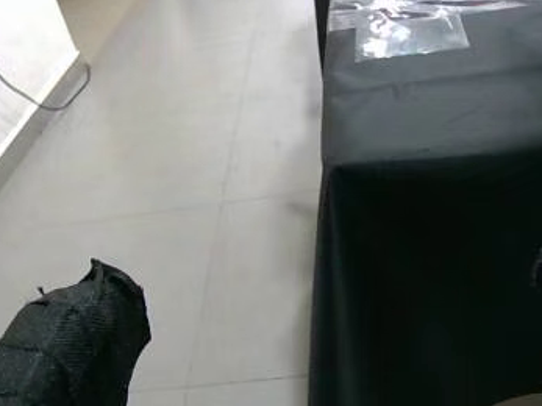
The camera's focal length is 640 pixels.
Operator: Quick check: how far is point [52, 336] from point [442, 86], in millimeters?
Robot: 236 millimeters
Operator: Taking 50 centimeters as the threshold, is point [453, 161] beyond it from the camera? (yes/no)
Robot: No
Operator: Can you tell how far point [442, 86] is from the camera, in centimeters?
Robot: 27.7 centimeters
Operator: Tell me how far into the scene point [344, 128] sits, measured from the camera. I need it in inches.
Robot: 10.5 inches
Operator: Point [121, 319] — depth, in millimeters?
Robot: 90 millimeters
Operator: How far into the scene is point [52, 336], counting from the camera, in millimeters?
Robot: 76 millimeters
